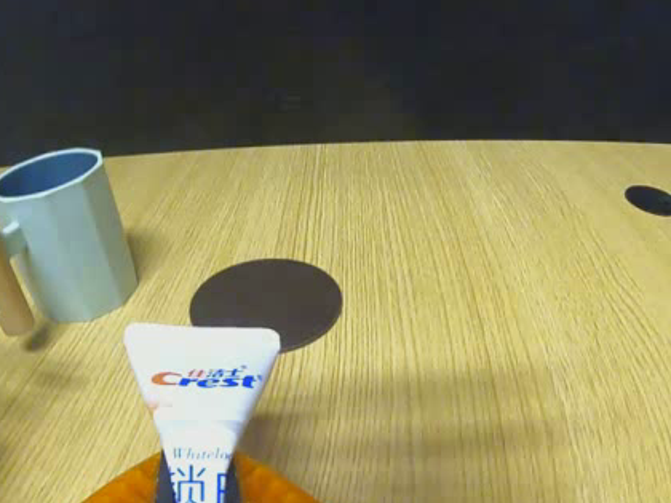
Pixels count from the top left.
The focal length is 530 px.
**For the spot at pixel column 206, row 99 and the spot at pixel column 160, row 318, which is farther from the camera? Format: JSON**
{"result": "spot at pixel column 206, row 99"}

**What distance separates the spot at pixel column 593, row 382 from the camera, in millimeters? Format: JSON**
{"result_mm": 217}

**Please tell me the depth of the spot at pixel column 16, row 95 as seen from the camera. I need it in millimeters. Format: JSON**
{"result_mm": 469}

